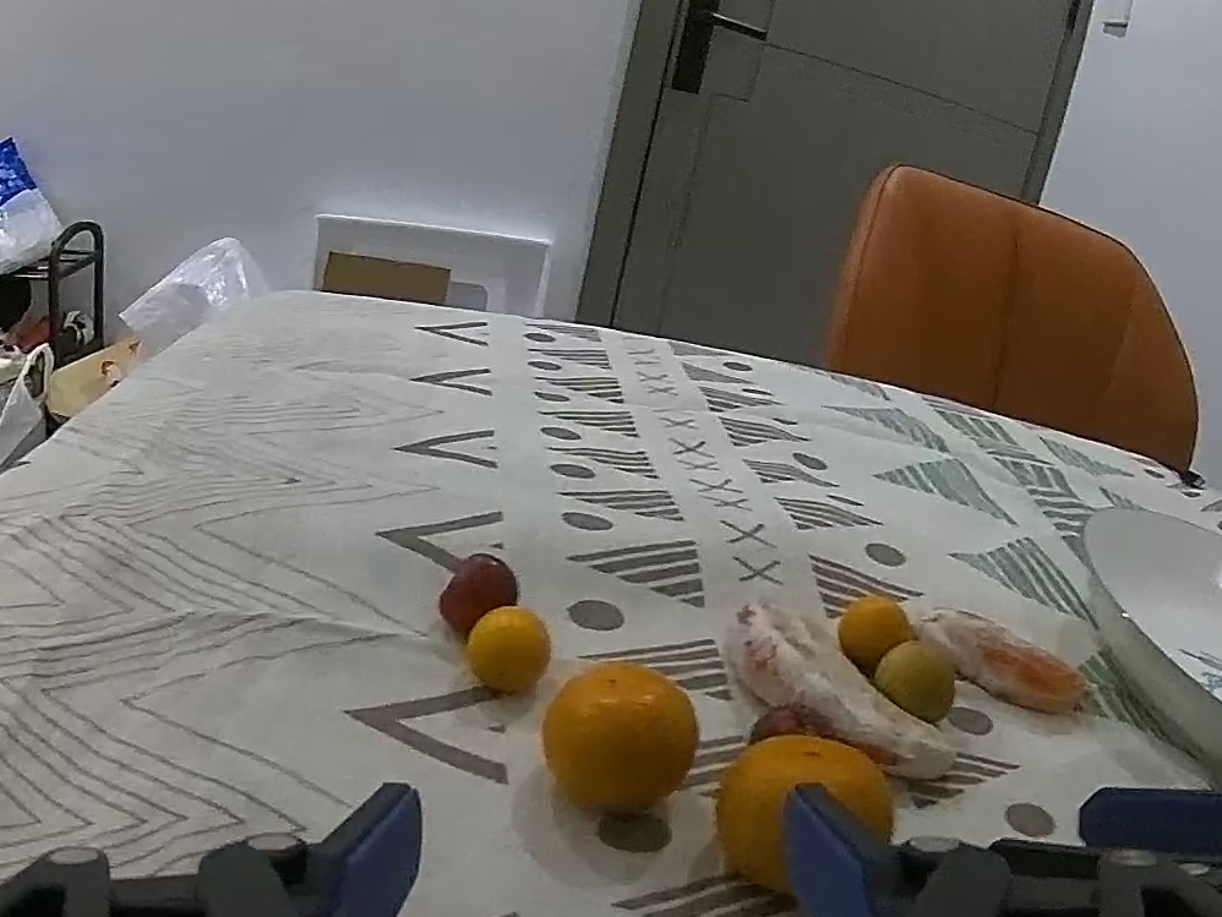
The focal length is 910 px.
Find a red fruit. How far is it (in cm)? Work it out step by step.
Position in the image: (479, 591)
Edges: (439, 613), (508, 568)
Size in pixels = √((508 - 439)² + (613 - 568)²) = 82 px
Actual size ≈ 2.4 cm
Distance = focal length · actual size / size in pixels = 910 · 2.4 / 82 = 26.6 cm
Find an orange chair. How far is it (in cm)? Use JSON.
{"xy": [1009, 320], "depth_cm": 84.9}
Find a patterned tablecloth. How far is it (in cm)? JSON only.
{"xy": [164, 552], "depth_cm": 27.0}
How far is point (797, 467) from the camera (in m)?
0.426
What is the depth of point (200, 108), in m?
1.448
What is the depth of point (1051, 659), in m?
0.295
